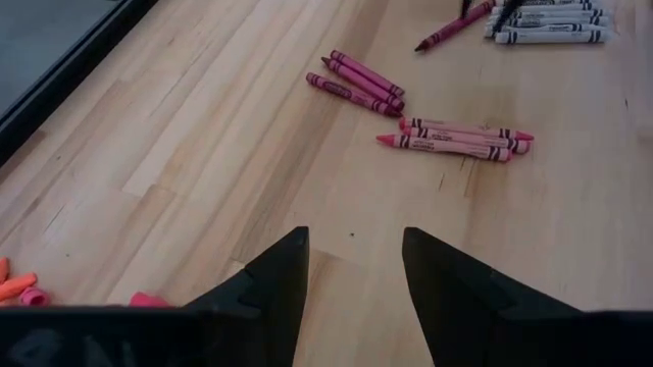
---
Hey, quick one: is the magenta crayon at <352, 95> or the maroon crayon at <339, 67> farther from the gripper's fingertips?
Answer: the maroon crayon
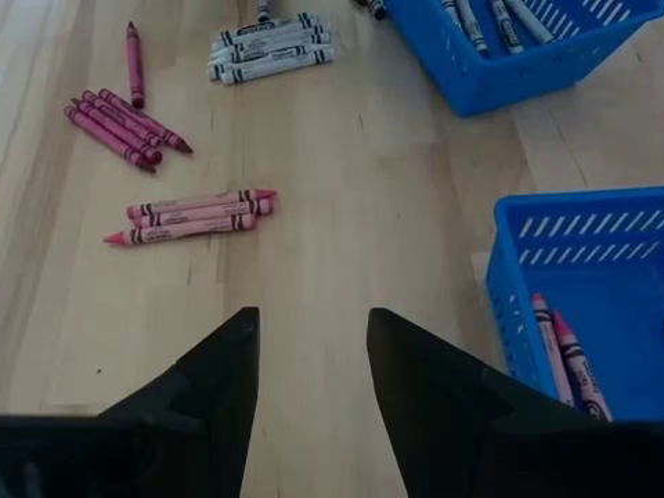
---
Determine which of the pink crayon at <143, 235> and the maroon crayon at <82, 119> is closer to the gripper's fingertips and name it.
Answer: the pink crayon
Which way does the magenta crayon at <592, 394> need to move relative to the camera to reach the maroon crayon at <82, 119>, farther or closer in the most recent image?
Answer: farther
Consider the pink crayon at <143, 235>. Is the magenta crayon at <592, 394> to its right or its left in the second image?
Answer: right
